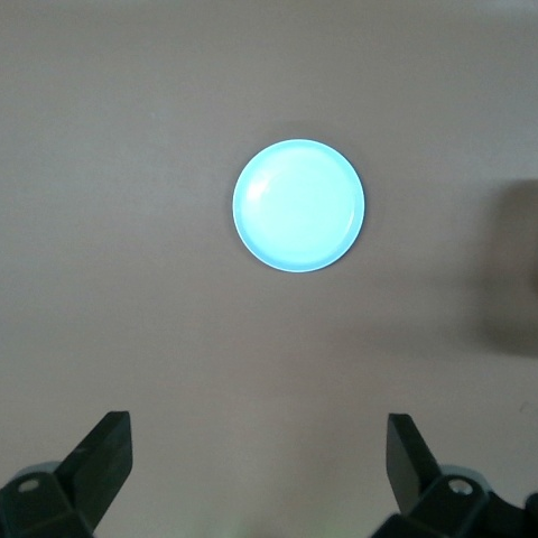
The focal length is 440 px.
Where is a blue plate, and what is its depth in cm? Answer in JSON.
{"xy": [298, 198], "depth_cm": 62.4}
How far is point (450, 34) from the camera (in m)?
0.59
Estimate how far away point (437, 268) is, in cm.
63.2
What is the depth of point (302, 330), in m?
0.65
